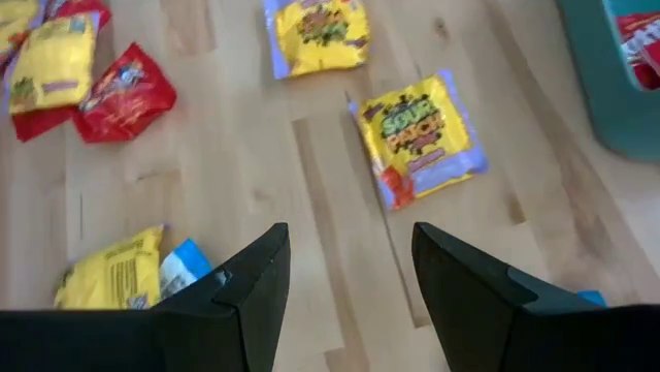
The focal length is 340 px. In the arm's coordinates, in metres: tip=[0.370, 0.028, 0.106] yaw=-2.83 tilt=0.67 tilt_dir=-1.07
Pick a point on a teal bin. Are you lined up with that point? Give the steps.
Teal bin: at (624, 106)
Spot straight below the gripper: (371, 264)
Offset right in the image ≈ 0.145 m
Offset up in the image ≈ 0.081 m
Image right, in the arm's axes = (cos(yaw), sin(yaw)) = (cos(-2.83), sin(-2.83)) = (-0.952, -0.307)
Image up, in the arm's axes = (-sin(yaw), cos(yaw)) = (0.307, -0.952)
Move = offset right × image right + offset up × image up = 0.145 × (-0.952, -0.307) + 0.081 × (0.307, -0.952) = (-0.113, -0.122) m
Target = tip + move = (0.370, 0.028) + (-0.113, -0.122) = (0.257, -0.094) m
Distance to move = √((-0.113)² + (-0.122)²) = 0.166 m
Lined up (within 0.02 m)? 0.166 ≥ 0.02, so no
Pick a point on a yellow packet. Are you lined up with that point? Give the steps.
Yellow packet: at (48, 72)
Spot straight below the gripper: (371, 264)
Offset right in the image ≈ -0.229 m
Offset up in the image ≈ 0.135 m
Image right, in the arm's axes = (cos(yaw), sin(yaw)) = (cos(-2.83), sin(-2.83)) = (-0.952, -0.307)
Image up, in the arm's axes = (-sin(yaw), cos(yaw)) = (0.307, -0.952)
Move = offset right × image right + offset up × image up = -0.229 × (-0.952, -0.307) + 0.135 × (0.307, -0.952) = (0.259, -0.058) m
Target = tip + move = (0.370, 0.028) + (0.259, -0.058) = (0.629, -0.030) m
Distance to move = √(0.259² + (-0.058)²) = 0.265 m
Lined up (within 0.02 m)? 0.265 ≥ 0.02, so no
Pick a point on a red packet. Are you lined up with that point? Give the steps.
Red packet: at (134, 93)
Spot straight below the gripper: (371, 264)
Offset right in the image ≈ -0.169 m
Offset up in the image ≈ 0.123 m
Image right, in the arm's axes = (cos(yaw), sin(yaw)) = (cos(-2.83), sin(-2.83)) = (-0.952, -0.307)
Image up, in the arm's axes = (-sin(yaw), cos(yaw)) = (0.307, -0.952)
Move = offset right × image right + offset up × image up = -0.169 × (-0.952, -0.307) + 0.123 × (0.307, -0.952) = (0.199, -0.065) m
Target = tip + move = (0.370, 0.028) + (0.199, -0.065) = (0.569, -0.037) m
Distance to move = √(0.199² + (-0.065)²) = 0.209 m
Lined up (within 0.02 m)? 0.209 ≥ 0.02, so no
